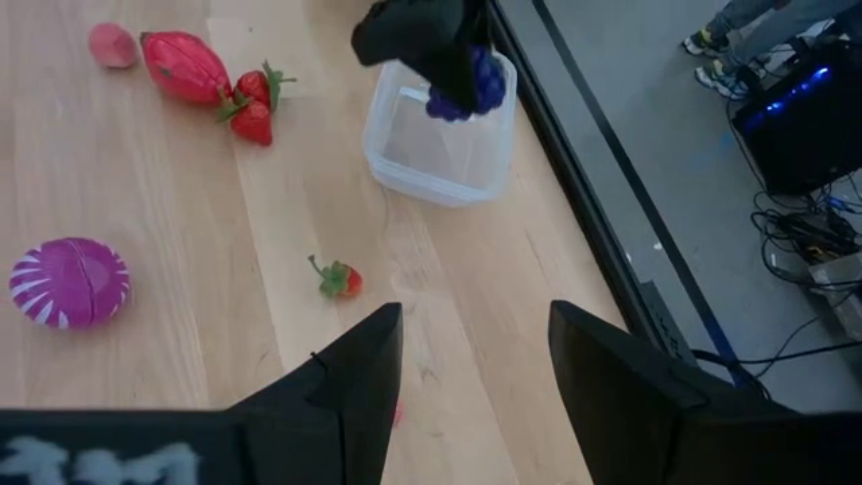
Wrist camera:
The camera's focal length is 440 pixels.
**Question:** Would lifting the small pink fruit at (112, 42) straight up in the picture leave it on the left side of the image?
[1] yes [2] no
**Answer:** 1

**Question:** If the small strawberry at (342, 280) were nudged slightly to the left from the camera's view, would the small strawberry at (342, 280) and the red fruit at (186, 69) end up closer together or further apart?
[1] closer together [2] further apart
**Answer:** 1

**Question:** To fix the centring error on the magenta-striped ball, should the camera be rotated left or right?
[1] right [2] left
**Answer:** 2

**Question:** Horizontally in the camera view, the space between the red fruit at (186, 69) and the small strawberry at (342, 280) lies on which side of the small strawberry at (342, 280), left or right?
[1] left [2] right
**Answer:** 1

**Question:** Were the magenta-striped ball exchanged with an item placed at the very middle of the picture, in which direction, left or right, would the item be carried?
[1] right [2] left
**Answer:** 2

